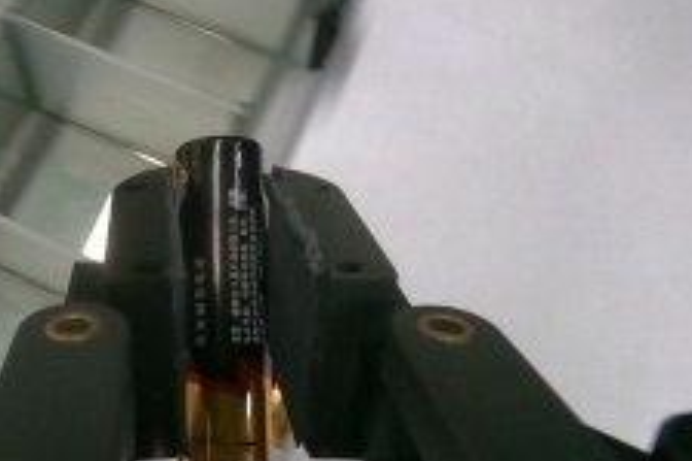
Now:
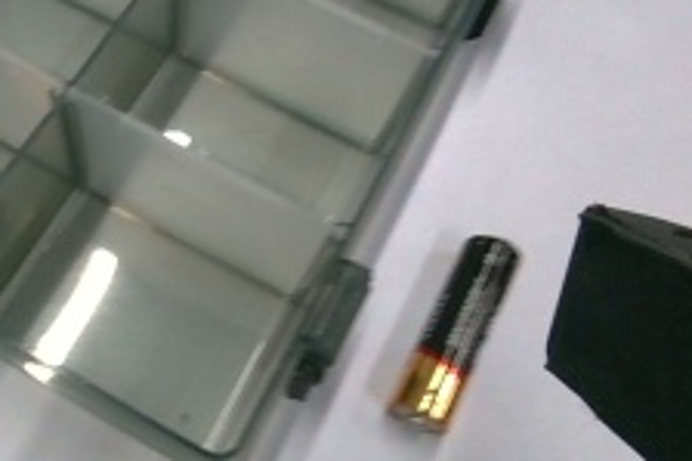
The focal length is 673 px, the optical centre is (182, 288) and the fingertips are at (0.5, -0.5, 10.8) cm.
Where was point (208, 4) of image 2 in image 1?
[51, 71]
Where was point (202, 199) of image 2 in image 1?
[45, 260]
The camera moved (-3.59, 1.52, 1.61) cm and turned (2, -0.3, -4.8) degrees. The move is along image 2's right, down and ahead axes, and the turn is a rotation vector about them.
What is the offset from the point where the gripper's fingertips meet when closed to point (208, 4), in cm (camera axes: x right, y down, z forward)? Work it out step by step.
Same point in image 1: (51, 71)
Lens distortion: small
Without the rotation = (51, 71) rotated by (-2, 0.3, 4.8) degrees = (73, 87)
Parallax in x = 73 - 208 = -135 px
Pixels from centre = 73 - 182 = -109 px
Depth = (focal length * move right - pixels from centre * move ahead) / parallax = (673 * (-3.59) - (-109) * 1.61) / (-135) = (-2416.07 - (-175.49)) / (-135) = -2240.58 / (-135) = 16.6 cm
Right of the camera = (x - centre x) * depth / focal length = (208 - 182) * 16.6 / 673 = 0.6 cm
Down from the camera = (y - centre y) * depth / focal length = (4 - 288) * 16.6 / 673 = -7.0 cm
From the fingertips = (right, down, depth) - fingertips = (0.6, -7.0, 16.6) - (0.5, -0.5, 10.8) = (0.1, -6.5, 5.8) cm
Between the fingers? no
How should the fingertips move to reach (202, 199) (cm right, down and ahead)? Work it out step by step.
Same point in image 1: (45, 260)
Lens distortion: small
Without the rotation = (45, 260) rotated by (-2, 0.3, 4.8) degrees = (51, 272)
Parallax in x = 51 - 202 = -151 px
Pixels from centre = 51 - 182 = -131 px
Depth = (focal length * move right - pixels from centre * move ahead) / parallax = (673 * (-3.59) - (-131) * 1.61) / (-151) = (-2416.07 - (-210.91)) / (-151) = -2205.16 / (-151) = 14.6 cm
Right of the camera = (x - centre x) * depth / focal length = (202 - 182) * 14.6 / 673 = 0.4 cm
Down from the camera = (y - centre y) * depth / focal length = (199 - 288) * 14.6 / 673 = -1.9 cm
From the fingertips = (right, down, depth) - fingertips = (0.4, -1.9, 14.6) - (0.5, -0.5, 10.8) = (-0.1, -1.4, 3.8) cm
Between the fingers? no
